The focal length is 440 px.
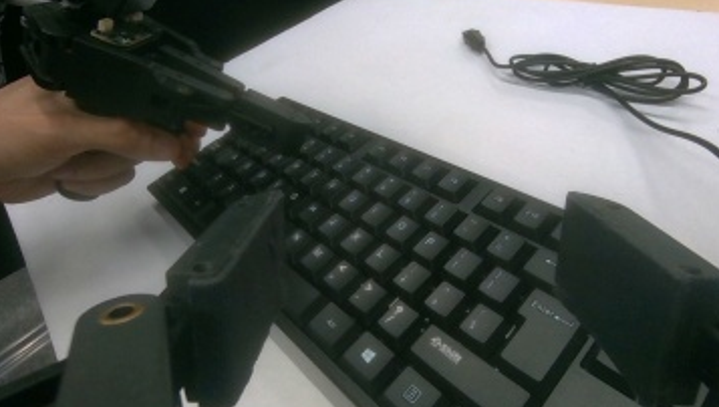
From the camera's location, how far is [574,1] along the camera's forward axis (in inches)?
16.55

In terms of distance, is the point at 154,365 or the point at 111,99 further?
the point at 111,99

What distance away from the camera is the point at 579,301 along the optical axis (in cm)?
8.9

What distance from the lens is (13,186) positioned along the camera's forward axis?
0.790 feet

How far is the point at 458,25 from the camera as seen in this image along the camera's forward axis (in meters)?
0.421

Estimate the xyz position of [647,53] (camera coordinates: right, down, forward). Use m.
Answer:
(0.214, -0.112, 0.310)

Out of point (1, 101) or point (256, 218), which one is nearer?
point (256, 218)

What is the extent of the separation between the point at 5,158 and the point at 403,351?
0.698ft

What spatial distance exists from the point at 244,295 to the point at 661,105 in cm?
29.4

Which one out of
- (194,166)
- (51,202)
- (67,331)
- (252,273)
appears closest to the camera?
(252,273)

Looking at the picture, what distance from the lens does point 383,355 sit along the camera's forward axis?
6.75 inches

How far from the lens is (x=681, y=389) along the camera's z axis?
6.7 cm

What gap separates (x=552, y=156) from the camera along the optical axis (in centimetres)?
25.8

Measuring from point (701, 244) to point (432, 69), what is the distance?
24.1 cm

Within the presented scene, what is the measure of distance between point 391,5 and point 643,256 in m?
0.494

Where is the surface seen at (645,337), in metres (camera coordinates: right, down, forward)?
(0.047, 0.022, 0.070)

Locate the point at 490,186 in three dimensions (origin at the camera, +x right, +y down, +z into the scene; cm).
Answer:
(6.8, -0.9, 22.3)

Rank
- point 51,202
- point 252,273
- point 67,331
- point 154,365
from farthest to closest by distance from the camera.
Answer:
point 51,202 → point 67,331 → point 252,273 → point 154,365

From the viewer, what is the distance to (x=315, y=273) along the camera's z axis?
0.692 feet

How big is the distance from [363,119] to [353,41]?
15.3 centimetres

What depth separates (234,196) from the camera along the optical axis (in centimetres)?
27.4

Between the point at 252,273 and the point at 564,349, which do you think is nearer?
the point at 252,273

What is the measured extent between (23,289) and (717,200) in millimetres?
1572
